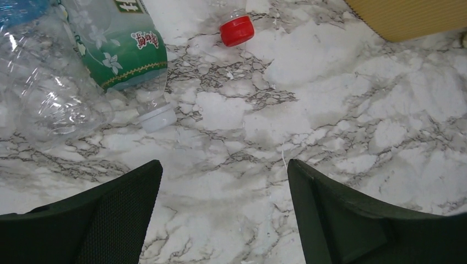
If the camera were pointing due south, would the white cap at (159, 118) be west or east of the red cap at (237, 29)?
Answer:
east
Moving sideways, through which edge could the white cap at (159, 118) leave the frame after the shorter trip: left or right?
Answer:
left
